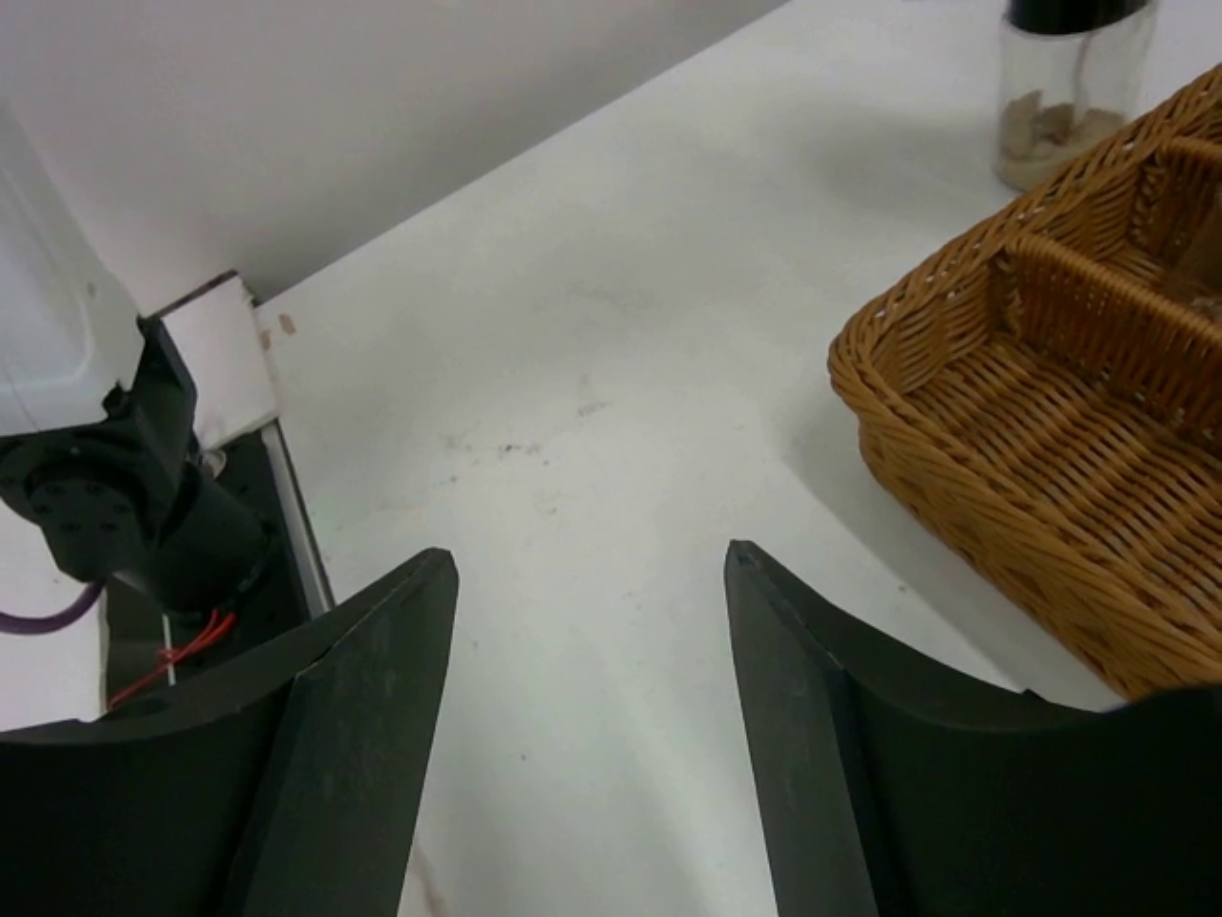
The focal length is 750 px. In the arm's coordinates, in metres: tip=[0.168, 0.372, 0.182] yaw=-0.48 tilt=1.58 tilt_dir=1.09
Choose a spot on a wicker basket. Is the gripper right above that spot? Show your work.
Wicker basket: pixel (1033, 396)
Spot straight below the gripper: (727, 801)
Error right in the picture ≈ 0.150 m
Error up in the picture ≈ 0.145 m
Picture right, in the arm's axes = (cos(yaw), sin(yaw)) = (cos(-0.48), sin(-0.48)) = (0.887, -0.462)
Picture up, in the arm's axes = (-sin(yaw), cos(yaw)) = (0.462, 0.887)
Move = error right × picture right + error up × picture up = 0.150 × (0.887, -0.462) + 0.145 × (0.462, 0.887) = (0.200, 0.059) m
Target = tip + move = (0.168, 0.372) + (0.200, 0.059) = (0.368, 0.431) m
Distance to move = √(0.200² + 0.059²) = 0.209 m
Lined up (within 0.02 m)? 0.209 ≥ 0.02, so no
